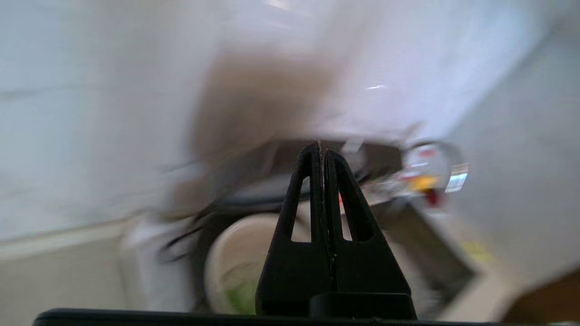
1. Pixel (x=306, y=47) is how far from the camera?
roughly 512 mm
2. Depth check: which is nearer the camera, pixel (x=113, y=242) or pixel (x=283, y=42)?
pixel (x=283, y=42)
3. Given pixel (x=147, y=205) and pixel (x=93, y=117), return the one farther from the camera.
pixel (x=147, y=205)
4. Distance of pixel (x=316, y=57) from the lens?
roughly 543 mm
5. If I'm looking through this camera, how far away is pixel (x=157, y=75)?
roughly 420 mm
